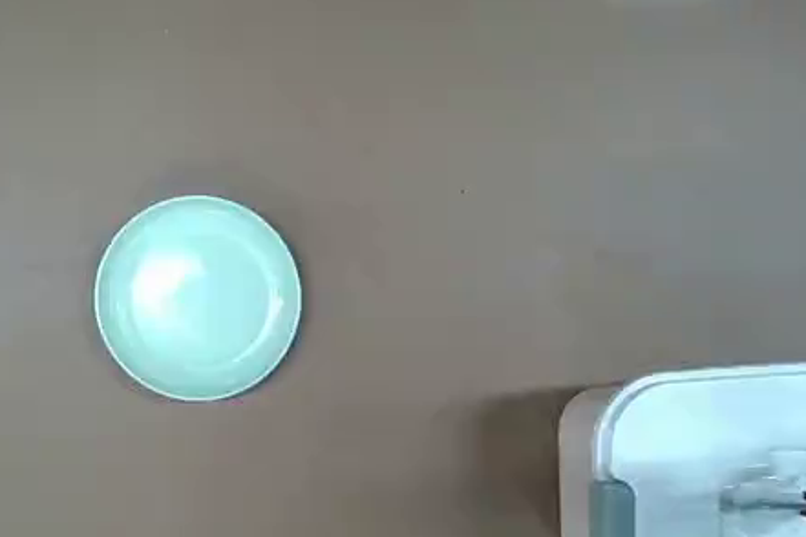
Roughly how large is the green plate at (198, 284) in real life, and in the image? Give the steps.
Physical size ≈ 20.1 cm
Edge pixels: (125, 225), (271, 371)
Apparent size = √((271 - 125)² + (371 - 225)²) = 206 px
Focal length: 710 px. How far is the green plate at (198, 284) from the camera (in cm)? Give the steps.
Depth = focal length · physical size / apparent size = 710 · 20.1 / 206 = 69.3 cm
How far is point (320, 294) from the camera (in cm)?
72.6
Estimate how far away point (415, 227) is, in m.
0.730
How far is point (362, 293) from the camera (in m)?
0.729
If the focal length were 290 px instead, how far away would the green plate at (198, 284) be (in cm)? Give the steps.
Depth = focal length · physical size / apparent size = 290 · 20.1 / 206 = 28.3 cm
